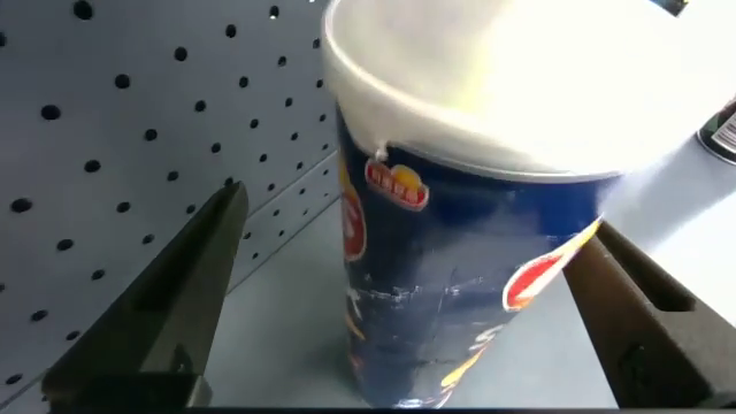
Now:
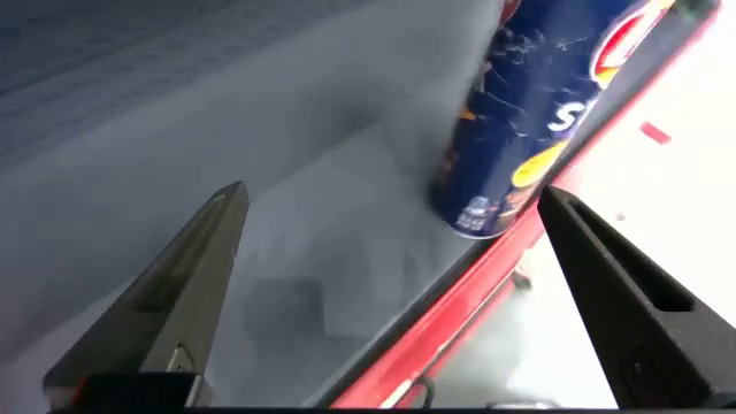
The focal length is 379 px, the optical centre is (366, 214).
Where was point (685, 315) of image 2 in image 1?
on the gripper
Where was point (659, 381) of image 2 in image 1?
on the gripper
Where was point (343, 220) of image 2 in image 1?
out of view
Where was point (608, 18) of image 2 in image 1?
moved
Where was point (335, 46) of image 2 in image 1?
[288, 302]
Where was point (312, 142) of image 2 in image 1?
out of view
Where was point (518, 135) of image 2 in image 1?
moved
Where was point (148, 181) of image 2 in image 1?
out of view
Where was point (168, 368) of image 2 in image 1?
on the gripper
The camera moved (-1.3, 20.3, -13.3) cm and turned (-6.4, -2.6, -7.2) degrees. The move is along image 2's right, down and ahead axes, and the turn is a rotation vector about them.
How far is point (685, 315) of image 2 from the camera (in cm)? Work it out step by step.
In image 1: it moves with the camera, so can't triangulate
Estimated depth ≈ 7.8 cm
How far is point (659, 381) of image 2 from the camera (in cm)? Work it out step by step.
In image 1: it moves with the camera, so can't triangulate
Estimated depth ≈ 7.6 cm
